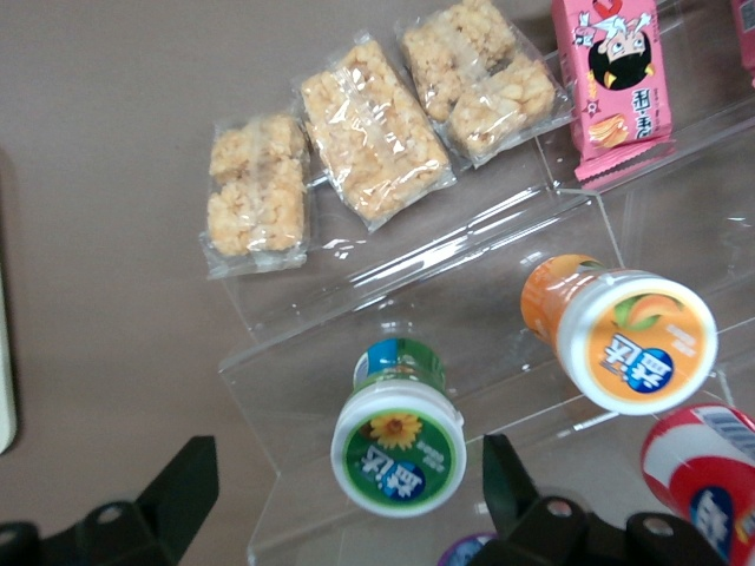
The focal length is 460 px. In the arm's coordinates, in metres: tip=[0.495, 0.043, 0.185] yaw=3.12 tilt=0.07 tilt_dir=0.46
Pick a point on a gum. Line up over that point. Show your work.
Gum: at (399, 440)
Going straight down, the gripper lands at: (362, 406)
Error right in the picture ~ 0.015 m
Error up in the picture ~ -0.013 m
Picture right, in the arm's axes = (cos(yaw), sin(yaw)) = (cos(3.12), sin(3.12)) = (-1.000, 0.022)
Picture up, in the arm's axes = (-sin(yaw), cos(yaw)) = (-0.022, -1.000)
Move = error right * picture right + error up * picture up = 0.015 * (-1.000, 0.022) + (-0.013) * (-0.022, -1.000) = (-0.015, 0.013) m
Target = tip + move = (0.495, 0.043) + (-0.015, 0.013) = (0.480, 0.056) m
Length of the move = sqrt((-0.015)**2 + 0.013**2) = 0.01985 m
Lined up to begin with (within 0.02 m)? 0.01985 < 0.02, so yes
